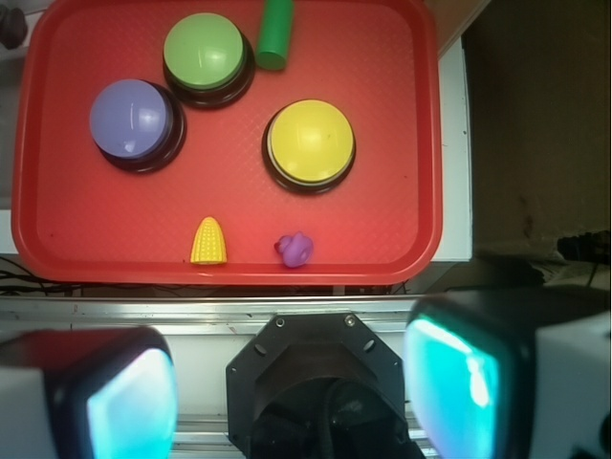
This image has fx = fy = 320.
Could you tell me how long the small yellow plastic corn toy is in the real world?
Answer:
4.3 cm
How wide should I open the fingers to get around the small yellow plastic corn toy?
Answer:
2.7 cm
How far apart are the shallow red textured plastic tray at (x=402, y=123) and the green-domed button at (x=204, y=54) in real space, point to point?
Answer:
19.6 cm
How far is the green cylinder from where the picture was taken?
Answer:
28.0 cm
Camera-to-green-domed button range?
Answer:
26.7 cm
